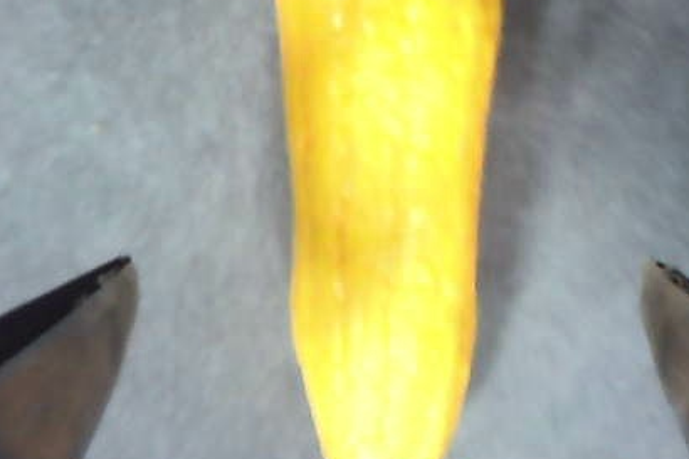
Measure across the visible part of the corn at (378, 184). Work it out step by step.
Real size ≈ 3.6 cm
Edge pixels: (293, 184), (481, 184)
Size in pixels = 481 - 293 = 188 px
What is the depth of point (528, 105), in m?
0.167
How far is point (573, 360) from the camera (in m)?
0.181
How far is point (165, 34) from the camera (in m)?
0.168
